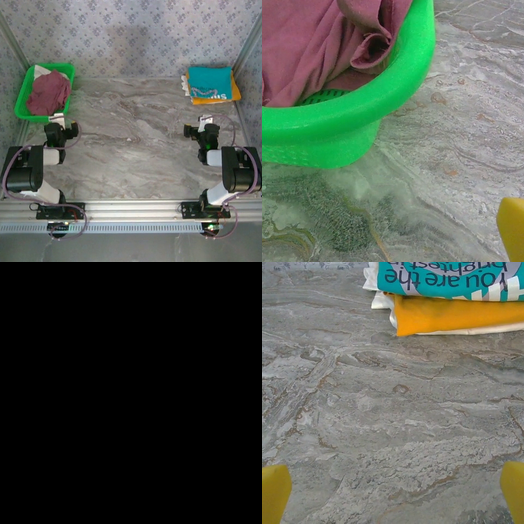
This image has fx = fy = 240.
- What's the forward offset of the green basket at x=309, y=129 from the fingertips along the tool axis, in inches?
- 0.3 inches
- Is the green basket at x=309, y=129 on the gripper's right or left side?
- left
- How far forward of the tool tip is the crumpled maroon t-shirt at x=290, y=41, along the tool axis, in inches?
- 6.0 inches
